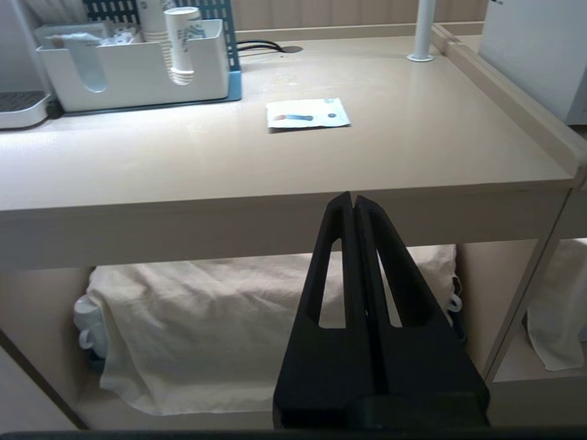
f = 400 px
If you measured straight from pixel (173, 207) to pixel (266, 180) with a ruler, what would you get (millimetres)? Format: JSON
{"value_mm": 115}
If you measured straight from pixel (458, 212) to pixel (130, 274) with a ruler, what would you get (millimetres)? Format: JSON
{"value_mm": 638}
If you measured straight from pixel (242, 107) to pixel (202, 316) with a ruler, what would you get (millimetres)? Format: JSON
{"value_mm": 408}
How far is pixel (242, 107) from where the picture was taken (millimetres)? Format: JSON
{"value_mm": 687}
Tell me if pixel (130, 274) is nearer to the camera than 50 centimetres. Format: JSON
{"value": false}
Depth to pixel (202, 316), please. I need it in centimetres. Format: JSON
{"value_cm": 80.1}
